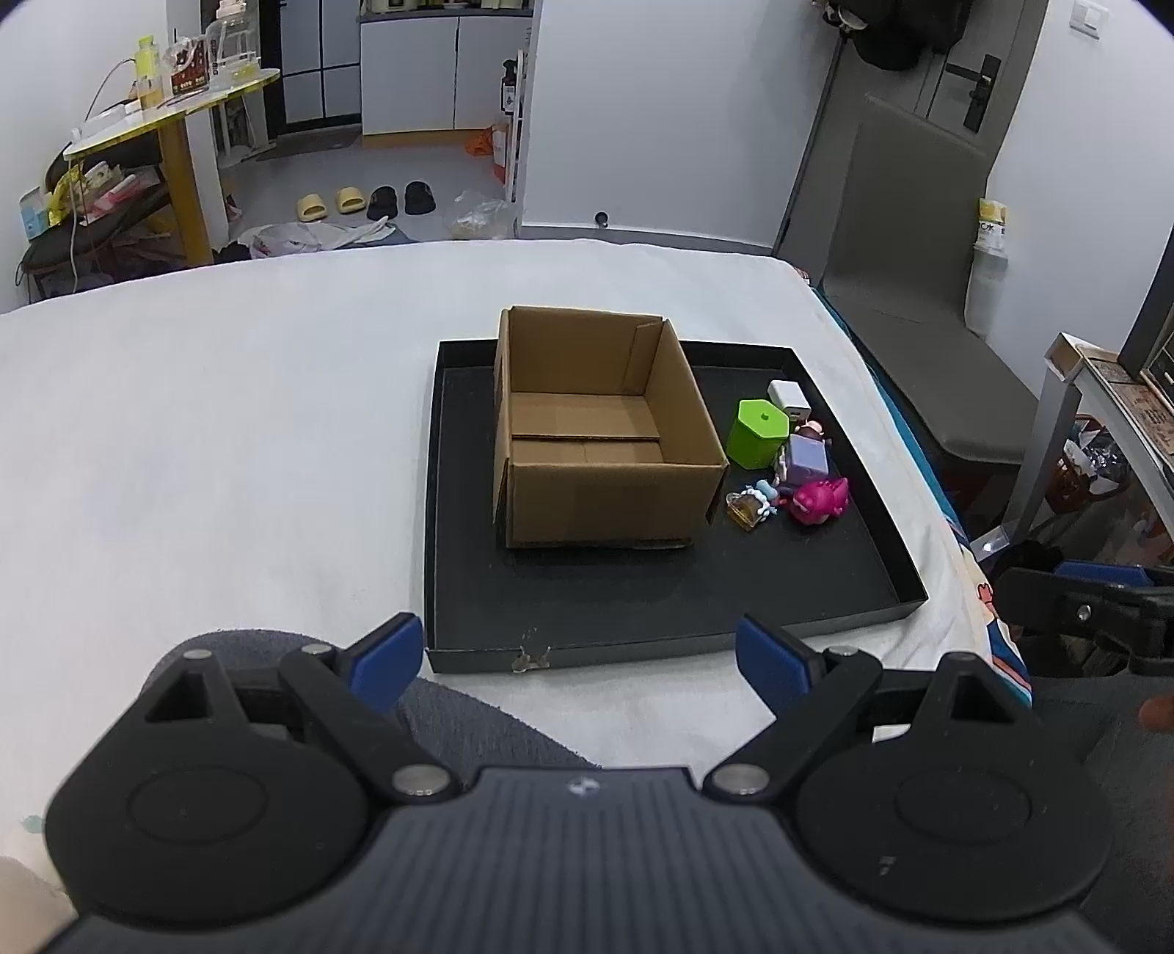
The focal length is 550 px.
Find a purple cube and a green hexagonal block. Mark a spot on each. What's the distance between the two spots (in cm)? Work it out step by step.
Purple cube: pixel (805, 455), depth ≈ 46.6 cm
Green hexagonal block: pixel (760, 428), depth ≈ 47.2 cm
Difference in the image plane ≈ 4.8 cm
Depth difference = 47.2 - 46.6 = 0.6 cm
Straight-line distance = √(difference in the image plane² + depth difference²) = √(4.8² + 0.6²) = 4.8 cm
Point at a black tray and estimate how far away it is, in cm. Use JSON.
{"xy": [495, 604], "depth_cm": 38.0}
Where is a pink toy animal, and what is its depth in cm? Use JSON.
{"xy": [817, 501], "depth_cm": 44.4}
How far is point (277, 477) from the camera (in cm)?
42.5
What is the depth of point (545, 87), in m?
1.222
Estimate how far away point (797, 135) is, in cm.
136.0
